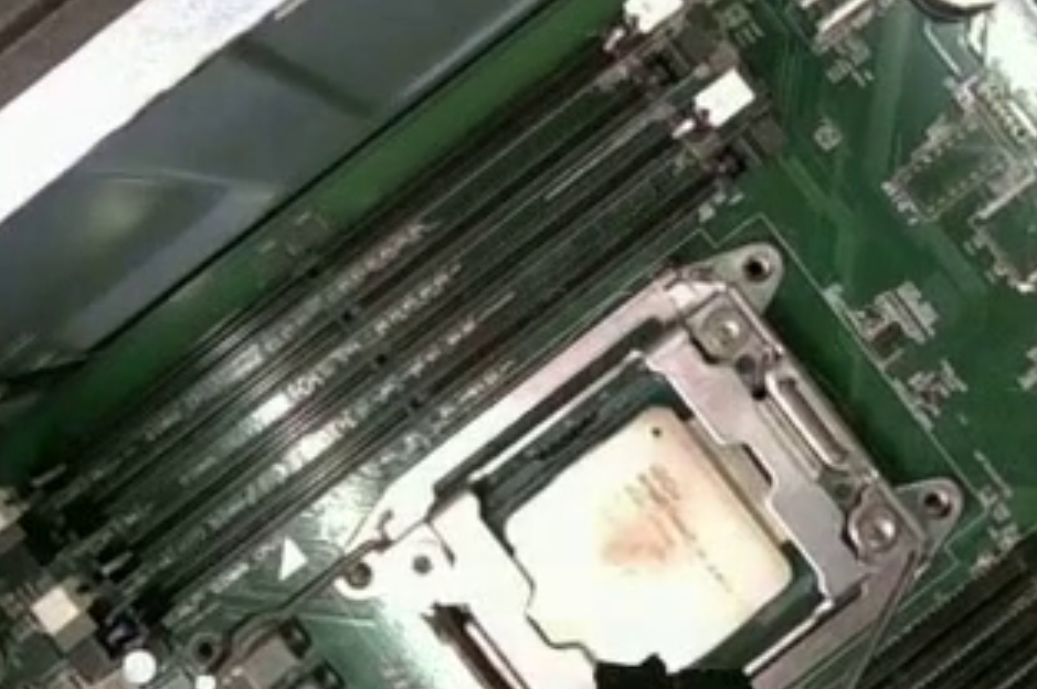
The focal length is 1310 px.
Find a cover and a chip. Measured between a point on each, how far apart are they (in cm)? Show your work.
Cover: pixel (402, 571), depth: about 24.2 cm
Chip: pixel (644, 538), depth: about 23.8 cm
Difference across the image: about 4.5 cm
Depth difference = 24.2 - 23.8 = 0.4 cm
Distance = sqrt(difference across the image^2 + depth difference^2) = sqrt(4.5^2 + 0.4^2) = 4.5 cm
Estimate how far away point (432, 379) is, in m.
0.244
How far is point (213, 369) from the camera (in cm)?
24.4
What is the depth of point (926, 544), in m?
0.245
